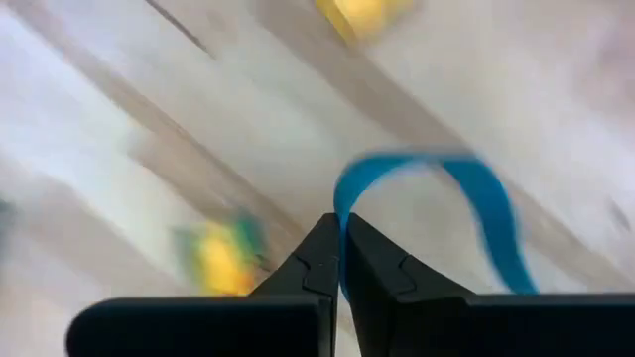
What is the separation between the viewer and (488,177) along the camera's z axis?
13.8cm

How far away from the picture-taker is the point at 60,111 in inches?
5.77

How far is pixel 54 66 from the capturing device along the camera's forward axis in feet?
0.481

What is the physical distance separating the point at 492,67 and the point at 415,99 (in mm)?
36

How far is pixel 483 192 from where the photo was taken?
13.8 centimetres

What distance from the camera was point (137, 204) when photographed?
14.5 centimetres

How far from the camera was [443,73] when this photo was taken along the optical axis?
5.49 inches

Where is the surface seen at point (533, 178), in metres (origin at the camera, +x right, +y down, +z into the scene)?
(0.094, 0.001, 0.138)

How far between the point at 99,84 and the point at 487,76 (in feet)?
0.570

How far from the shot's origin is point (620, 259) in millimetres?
136

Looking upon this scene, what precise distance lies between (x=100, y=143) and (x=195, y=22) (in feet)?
0.230

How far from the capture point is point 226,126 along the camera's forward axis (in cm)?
14.3

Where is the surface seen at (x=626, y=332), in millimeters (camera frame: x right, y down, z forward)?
(33, 17, 34)

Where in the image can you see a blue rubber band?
(477, 198)

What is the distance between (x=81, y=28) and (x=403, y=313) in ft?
0.583
